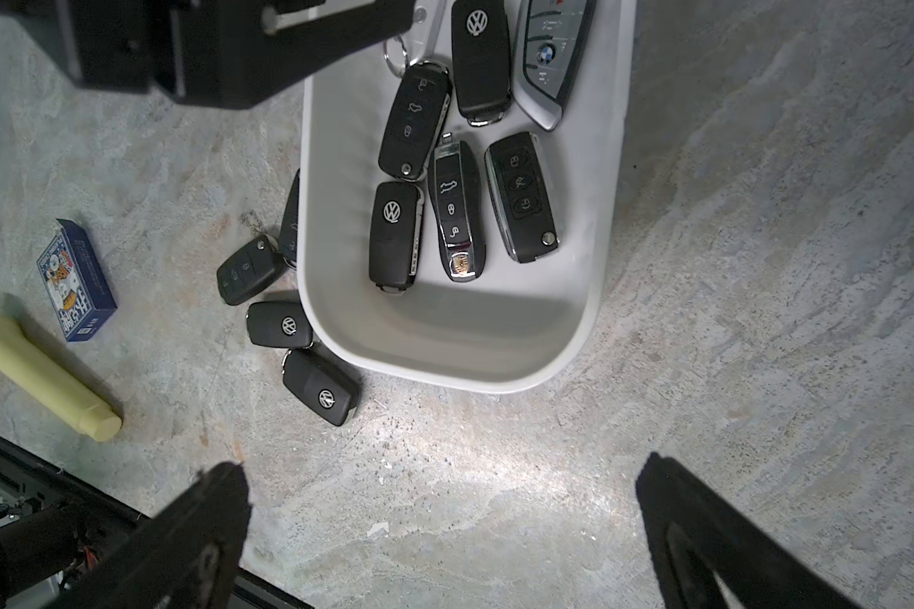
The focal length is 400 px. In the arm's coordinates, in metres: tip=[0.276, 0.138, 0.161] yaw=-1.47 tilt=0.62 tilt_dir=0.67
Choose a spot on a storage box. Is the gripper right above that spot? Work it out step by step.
Storage box: at (453, 374)
Spot straight below the gripper: (532, 414)
Error right in the image ≈ -0.032 m
Error up in the image ≈ 0.026 m
Image right, in the arm's axes = (cos(yaw), sin(yaw)) = (cos(-1.47), sin(-1.47)) = (0.101, -0.995)
Image up, in the arm's axes = (-sin(yaw), cos(yaw)) = (0.995, 0.101)
Move = error right × image right + error up × image up = -0.032 × (0.101, -0.995) + 0.026 × (0.995, 0.101) = (0.023, 0.034) m
Goal = tip + move = (0.276, 0.138) + (0.023, 0.034) = (0.299, 0.172) m
Length of the move = √(0.023² + 0.034²) = 0.041 m
Lined up (within 0.02 m)? 0.041 ≥ 0.02, so no
